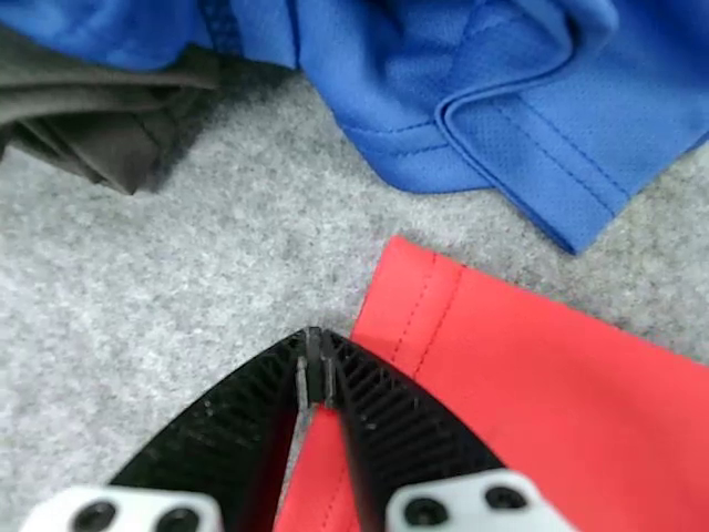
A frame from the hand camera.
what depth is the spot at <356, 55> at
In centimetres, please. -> 9.9 centimetres.
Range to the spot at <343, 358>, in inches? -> 4.5 inches.
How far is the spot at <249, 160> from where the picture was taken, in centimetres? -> 12.1 centimetres.
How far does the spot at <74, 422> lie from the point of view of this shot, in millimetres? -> 128 millimetres.
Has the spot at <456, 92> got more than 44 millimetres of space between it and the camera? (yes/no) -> Yes.
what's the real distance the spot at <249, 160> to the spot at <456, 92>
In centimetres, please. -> 5.0 centimetres.
